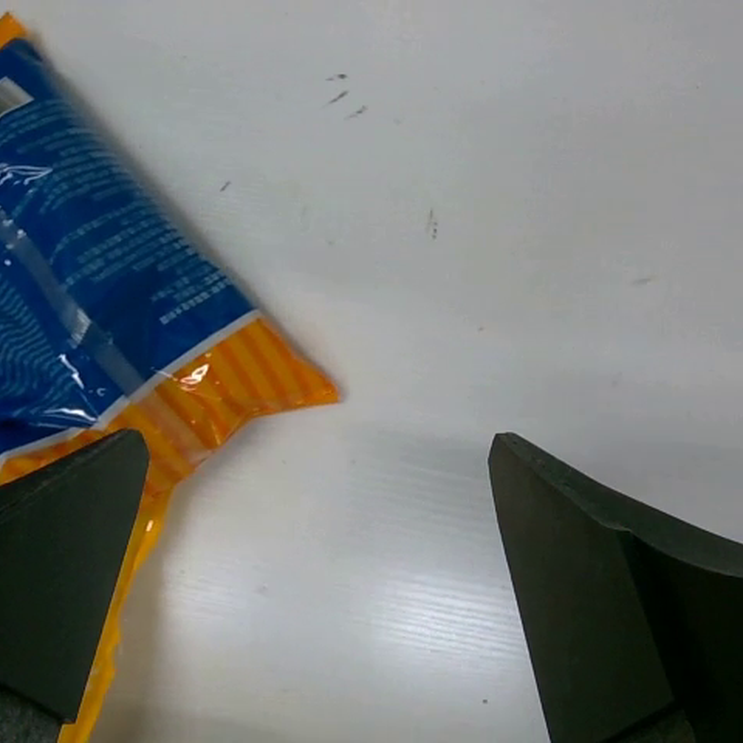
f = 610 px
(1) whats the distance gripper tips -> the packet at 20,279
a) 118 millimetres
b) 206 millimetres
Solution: b
